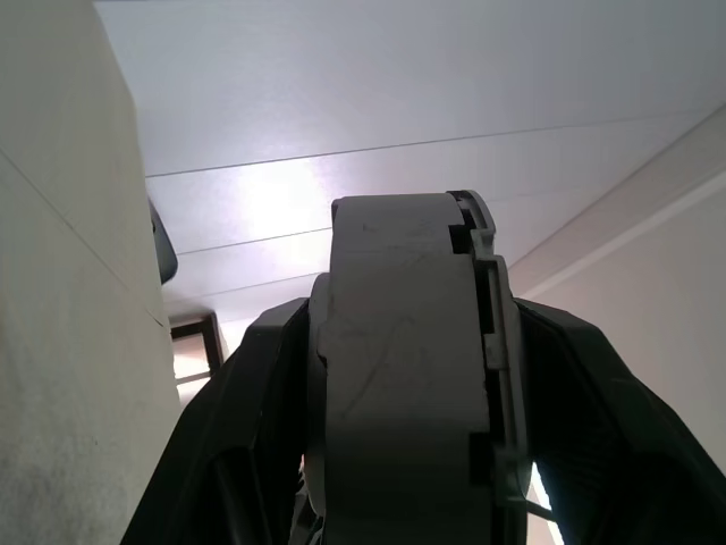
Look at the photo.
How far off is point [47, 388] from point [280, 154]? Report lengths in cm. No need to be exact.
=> 79 centimeters.
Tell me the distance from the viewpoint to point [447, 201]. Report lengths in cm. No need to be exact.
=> 11 centimeters.
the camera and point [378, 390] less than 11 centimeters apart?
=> Yes.
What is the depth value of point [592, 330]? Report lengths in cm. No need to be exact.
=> 7 centimeters.
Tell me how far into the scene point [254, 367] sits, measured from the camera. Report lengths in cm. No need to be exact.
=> 7 centimeters.
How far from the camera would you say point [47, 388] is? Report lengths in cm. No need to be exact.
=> 20 centimeters.
